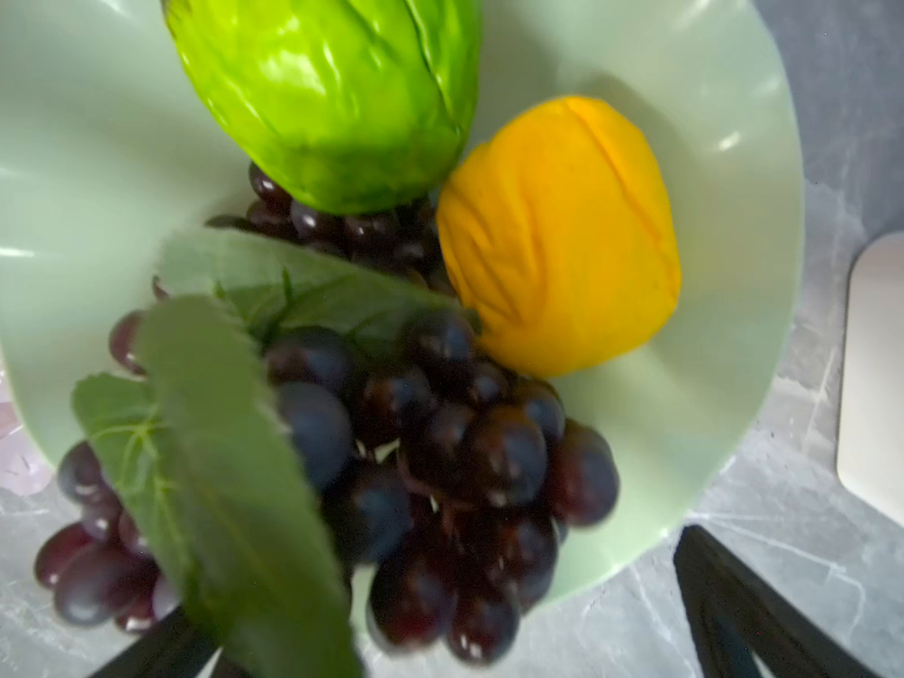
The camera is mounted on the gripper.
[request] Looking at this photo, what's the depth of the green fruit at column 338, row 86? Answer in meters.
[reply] approx. 0.080 m
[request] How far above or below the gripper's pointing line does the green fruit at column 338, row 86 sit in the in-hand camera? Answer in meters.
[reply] 0.094 m up
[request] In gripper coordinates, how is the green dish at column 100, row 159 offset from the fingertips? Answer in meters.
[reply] 0.107 m left, 0.079 m up and 0.054 m forward
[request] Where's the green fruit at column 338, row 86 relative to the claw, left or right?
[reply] left
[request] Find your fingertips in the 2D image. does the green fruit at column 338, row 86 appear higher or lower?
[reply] higher
